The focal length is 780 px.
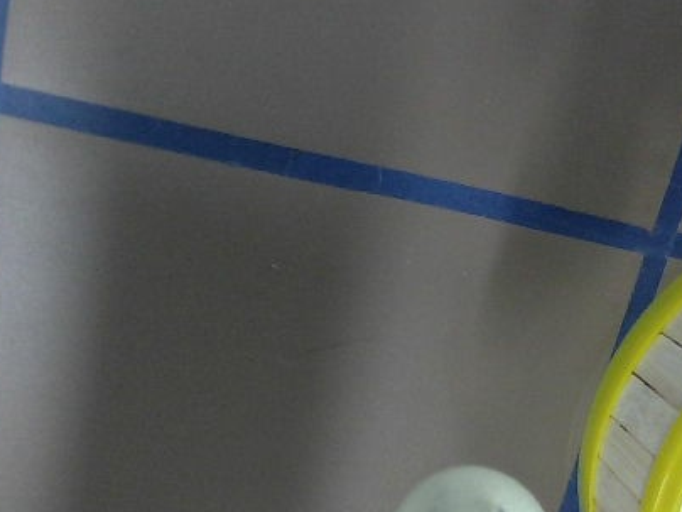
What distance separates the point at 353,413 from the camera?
29.7 centimetres

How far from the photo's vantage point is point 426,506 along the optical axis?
6.49 inches

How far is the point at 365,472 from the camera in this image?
0.995ft

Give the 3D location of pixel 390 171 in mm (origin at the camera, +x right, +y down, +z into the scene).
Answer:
(18, -30, 276)

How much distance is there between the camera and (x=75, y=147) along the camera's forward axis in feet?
0.881

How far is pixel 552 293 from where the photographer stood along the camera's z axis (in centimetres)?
29.1

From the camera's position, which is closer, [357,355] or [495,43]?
[495,43]

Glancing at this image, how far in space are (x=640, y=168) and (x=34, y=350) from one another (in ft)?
0.745

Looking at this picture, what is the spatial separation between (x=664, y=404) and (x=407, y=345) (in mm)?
95

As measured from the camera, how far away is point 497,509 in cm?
16.4

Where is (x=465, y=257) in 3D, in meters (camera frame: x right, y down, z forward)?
(0.046, 0.001, 0.285)

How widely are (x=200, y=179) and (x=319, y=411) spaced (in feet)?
0.315

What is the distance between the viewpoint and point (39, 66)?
0.262 meters

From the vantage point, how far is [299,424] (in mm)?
297

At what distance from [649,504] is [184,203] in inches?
7.41

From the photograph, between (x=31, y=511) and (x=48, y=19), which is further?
(x=31, y=511)

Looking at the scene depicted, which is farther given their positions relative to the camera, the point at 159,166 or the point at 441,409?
the point at 441,409

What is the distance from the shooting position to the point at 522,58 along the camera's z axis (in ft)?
0.884

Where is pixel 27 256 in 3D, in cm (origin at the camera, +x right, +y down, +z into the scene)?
(-10.6, 0.0, 27.6)

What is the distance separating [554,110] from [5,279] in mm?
198

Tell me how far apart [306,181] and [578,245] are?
103 millimetres
